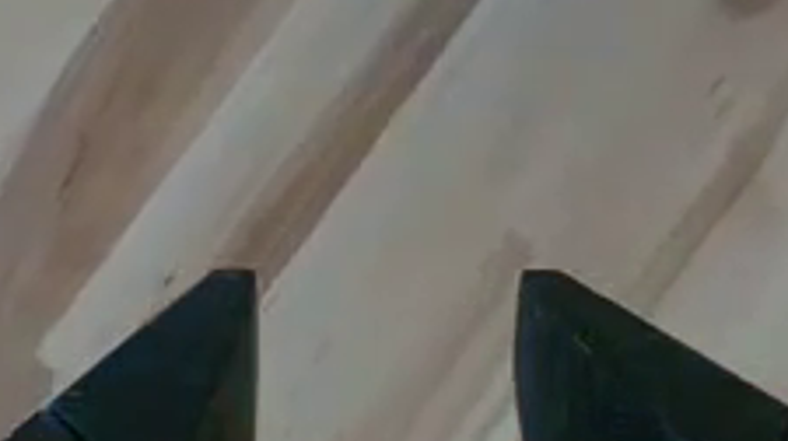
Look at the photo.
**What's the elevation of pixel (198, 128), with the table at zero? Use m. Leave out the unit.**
0.000

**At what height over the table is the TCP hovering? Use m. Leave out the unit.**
0.231

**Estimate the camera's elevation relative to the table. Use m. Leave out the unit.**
0.340

